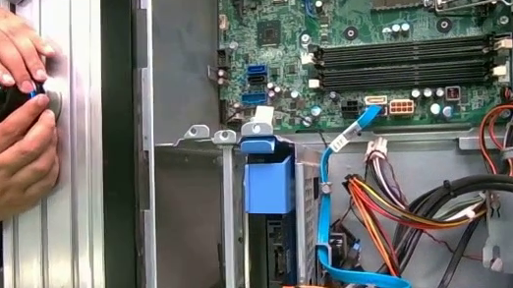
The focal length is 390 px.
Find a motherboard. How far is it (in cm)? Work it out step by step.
Position in the image: (341, 23)
Edges: (219, 31), (511, 31)
Apparent size = 511 - 219 = 292 px
Physical size ≈ 24.7 cm
Depth = focal length · physical size / apparent size = 390 · 24.7 / 292 = 33.0 cm
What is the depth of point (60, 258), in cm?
42.5
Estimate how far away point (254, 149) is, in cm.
20.3
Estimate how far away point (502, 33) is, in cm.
29.6
